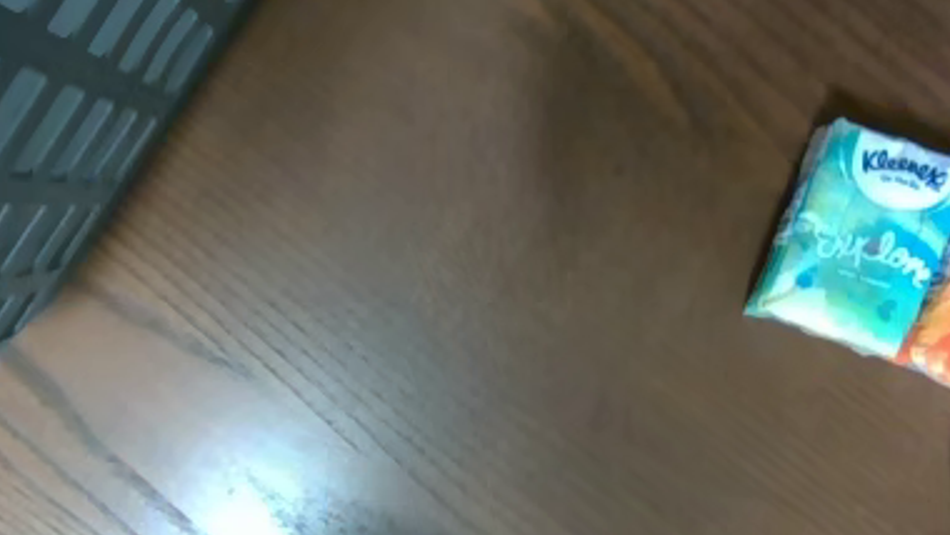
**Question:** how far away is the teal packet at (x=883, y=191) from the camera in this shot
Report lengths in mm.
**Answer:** Roughly 281 millimetres

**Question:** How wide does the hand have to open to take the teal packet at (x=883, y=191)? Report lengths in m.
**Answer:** Roughly 0.055 metres

